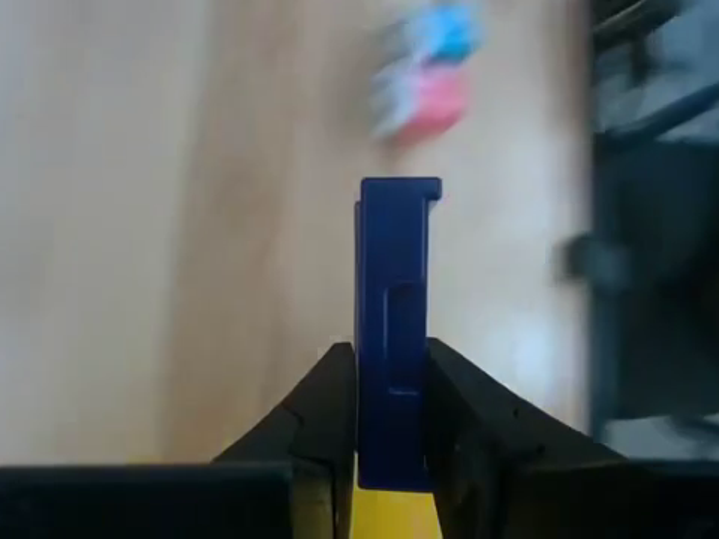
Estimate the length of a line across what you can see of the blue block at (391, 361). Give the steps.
True size ≈ 6.0 cm
Opposite edges: (386, 488), (399, 178)
Apparent size = √((399 − 386)² + (488 − 178)²) = 310 px
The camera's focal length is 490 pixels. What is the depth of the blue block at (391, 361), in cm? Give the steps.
Distance = focal length × true size ÷ apparent size = 490 × 6.0 ÷ 310 = 9.5 cm
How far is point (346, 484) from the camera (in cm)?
6.9
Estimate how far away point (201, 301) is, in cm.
20.3
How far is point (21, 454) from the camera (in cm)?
17.0
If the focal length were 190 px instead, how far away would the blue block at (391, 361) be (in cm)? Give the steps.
Distance = focal length × true size ÷ apparent size = 190 × 6.0 ÷ 310 = 3.7 cm
